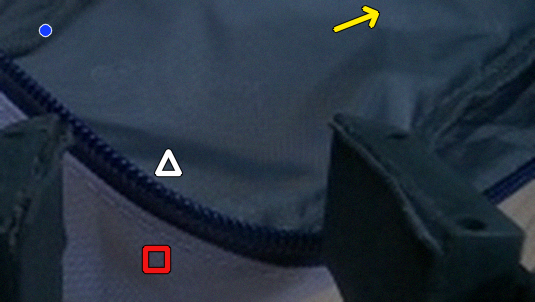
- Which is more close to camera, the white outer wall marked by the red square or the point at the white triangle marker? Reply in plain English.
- Between the white outer wall marked by the red square and the point at the white triangle marker, the one closer to the camera is the white outer wall marked by the red square.
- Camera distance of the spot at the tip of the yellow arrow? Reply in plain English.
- The camera is separated from the spot at the tip of the yellow arrow by 20.7 centimeters.
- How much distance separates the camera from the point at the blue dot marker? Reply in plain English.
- The point at the blue dot marker sits 17.3 centimeters from the camera.
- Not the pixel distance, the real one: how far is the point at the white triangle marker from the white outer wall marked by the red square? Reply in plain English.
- The direct distance between the point at the white triangle marker and the white outer wall marked by the red square works out to 6.3 centimeters.
